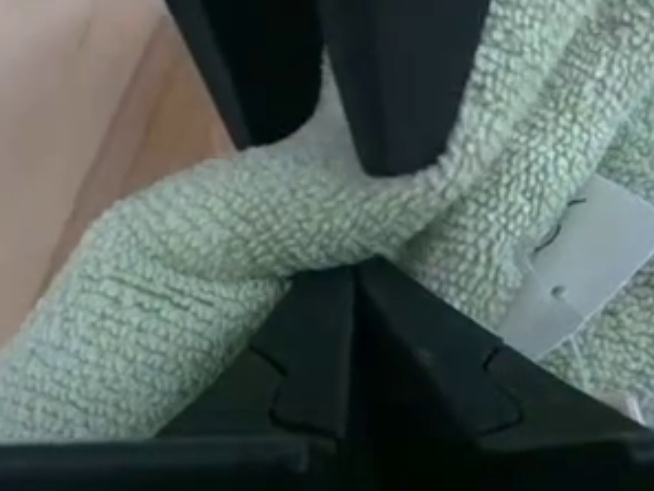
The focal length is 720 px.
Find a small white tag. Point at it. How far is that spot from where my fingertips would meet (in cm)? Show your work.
Where the fingertips would meet: at (369, 287), depth ≈ 10.9 cm
Small white tag: at (602, 243), depth ≈ 10.5 cm
Ahead = object depth - fingertip depth = 10.5 - 10.9 = -0.4 cm
Right of the fingertips ≈ 3.4 cm
Down from the fingertips ≈ -0.7 cm
Total distance = √(ahead² + right² + down²) = √((-0.4)² + 3.4² + (-0.7)²) = 3.5 cm
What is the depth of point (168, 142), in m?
0.140
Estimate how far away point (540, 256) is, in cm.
10.6
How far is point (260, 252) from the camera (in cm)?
9.4
